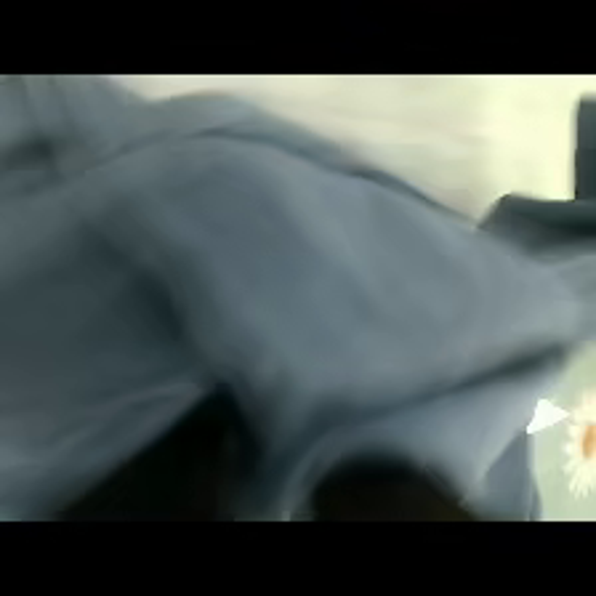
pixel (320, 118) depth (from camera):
37.0 centimeters
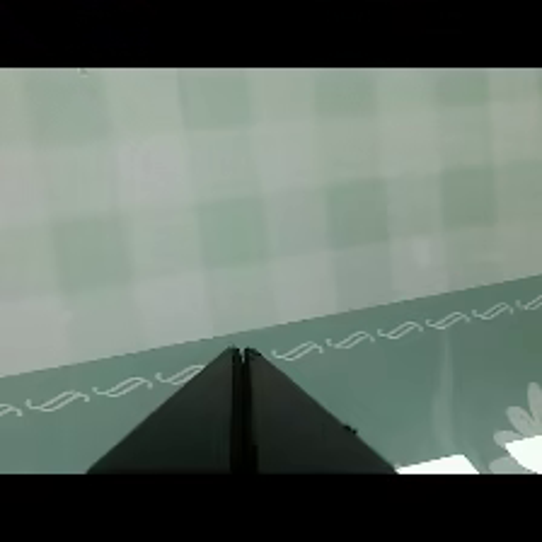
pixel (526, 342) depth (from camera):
38.5 centimeters
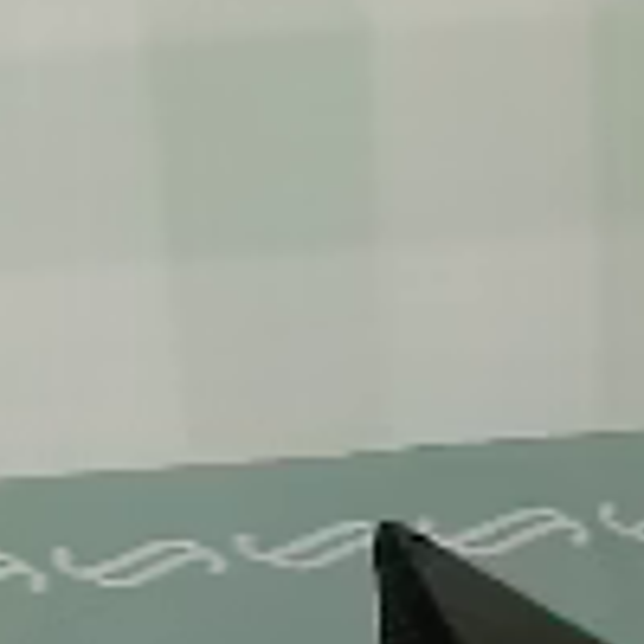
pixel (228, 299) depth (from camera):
28.1 centimeters
